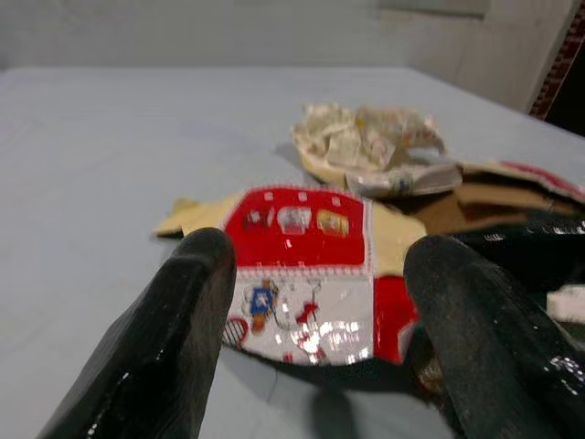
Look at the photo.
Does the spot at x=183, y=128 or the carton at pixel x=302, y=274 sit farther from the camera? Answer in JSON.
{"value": "spot at x=183, y=128"}
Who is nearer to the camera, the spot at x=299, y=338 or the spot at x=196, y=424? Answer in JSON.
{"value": "spot at x=196, y=424"}
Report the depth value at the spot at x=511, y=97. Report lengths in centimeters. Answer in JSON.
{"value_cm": 100.1}
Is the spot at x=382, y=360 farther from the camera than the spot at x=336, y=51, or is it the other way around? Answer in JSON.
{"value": "spot at x=336, y=51"}
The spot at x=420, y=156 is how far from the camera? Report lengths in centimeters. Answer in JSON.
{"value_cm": 38.3}
